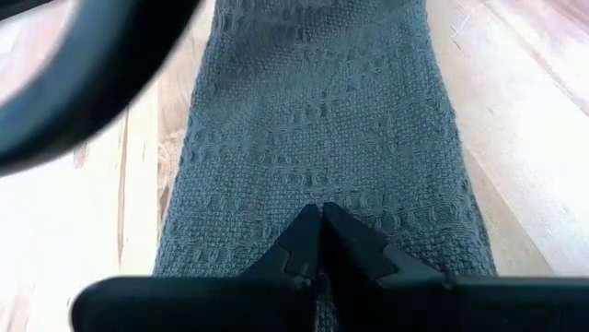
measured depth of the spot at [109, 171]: 5.7 inches
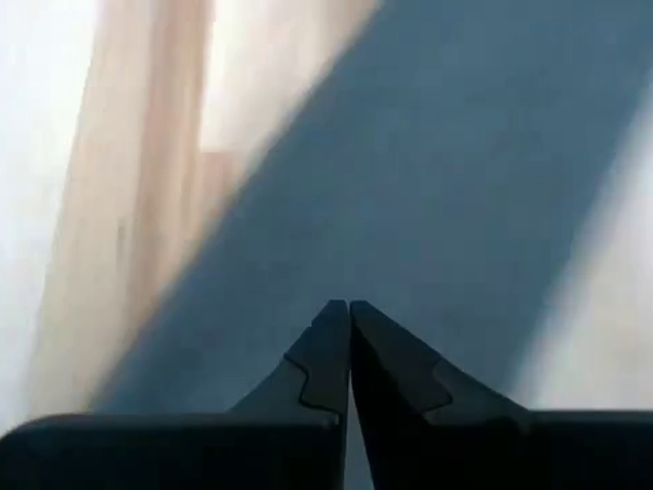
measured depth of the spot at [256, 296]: 5.6 inches
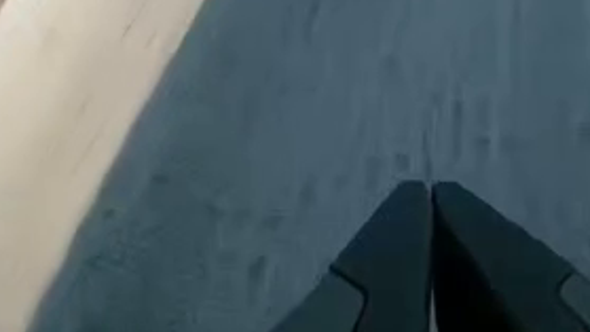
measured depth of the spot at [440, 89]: 6.6 inches
